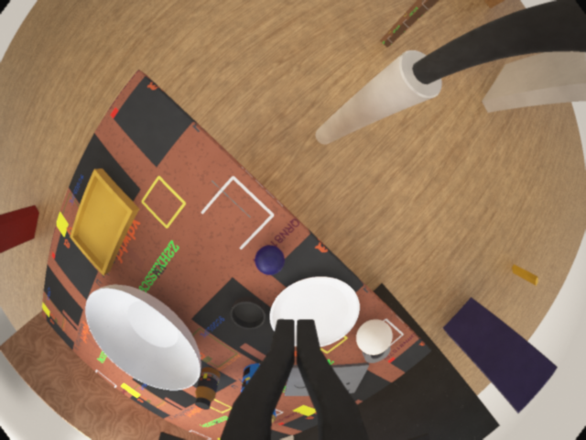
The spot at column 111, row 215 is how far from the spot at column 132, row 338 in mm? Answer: 266
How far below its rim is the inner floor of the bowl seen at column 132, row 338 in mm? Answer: 69
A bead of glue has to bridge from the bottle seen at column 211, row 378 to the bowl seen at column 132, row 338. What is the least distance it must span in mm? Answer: 24
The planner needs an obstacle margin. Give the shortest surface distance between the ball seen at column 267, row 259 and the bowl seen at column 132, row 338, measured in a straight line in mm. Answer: 154
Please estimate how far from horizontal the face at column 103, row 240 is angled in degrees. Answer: 0
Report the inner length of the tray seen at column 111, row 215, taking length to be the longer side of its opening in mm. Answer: 144
